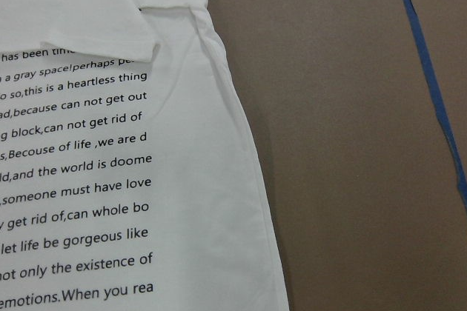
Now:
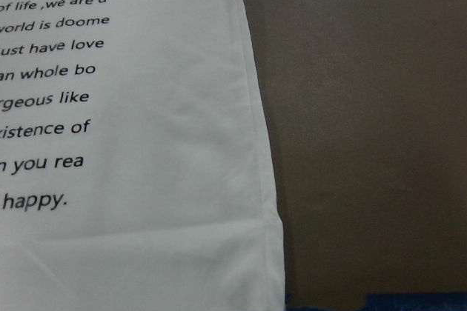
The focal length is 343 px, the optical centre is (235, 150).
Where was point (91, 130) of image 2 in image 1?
[154, 261]
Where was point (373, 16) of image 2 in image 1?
[355, 150]
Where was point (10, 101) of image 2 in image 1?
[90, 237]
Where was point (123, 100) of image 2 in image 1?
[173, 234]
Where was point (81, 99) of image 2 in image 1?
[143, 234]
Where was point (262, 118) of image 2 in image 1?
[276, 248]
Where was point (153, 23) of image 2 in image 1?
[186, 161]
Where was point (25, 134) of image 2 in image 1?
[107, 266]
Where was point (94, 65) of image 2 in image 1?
[147, 203]
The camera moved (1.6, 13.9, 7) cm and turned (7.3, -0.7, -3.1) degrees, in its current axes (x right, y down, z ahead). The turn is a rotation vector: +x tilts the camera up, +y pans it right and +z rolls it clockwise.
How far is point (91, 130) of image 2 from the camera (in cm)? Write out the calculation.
Same point in image 1: (154, 261)
Lens distortion: small
Corrected for the turn = (154, 261) rotated by (-7.3, 0.7, 3.1) degrees = (147, 306)
Shift in y = 306 − 130 = 176 px
Pixels from centre = 306 − 150 = 156 px
Depth = (focal length × move down − pixels from centre × move ahead) ÷ shift = (343 × 13.9 − 156 × 7) ÷ 176 = (4767.7 − 1092) ÷ 176 = 3675.7 ÷ 176 = 20.9 cm
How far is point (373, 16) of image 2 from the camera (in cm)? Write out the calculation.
Same point in image 1: (355, 150)
Lens distortion: small
Corrected for the turn = (355, 150) rotated by (-7.3, 0.7, 3.1) degrees = (360, 201)
Shift in y = 201 − 16 = 185 px
Pixels from centre = 201 − 150 = 51 px
Depth = (focal length × move down − pixels from centre × move ahead) ÷ shift = (343 × 13.9 − 51 × 7) ÷ 185 = (4767.7 − 357) ÷ 185 = 4410.7 ÷ 185 = 23.8 cm
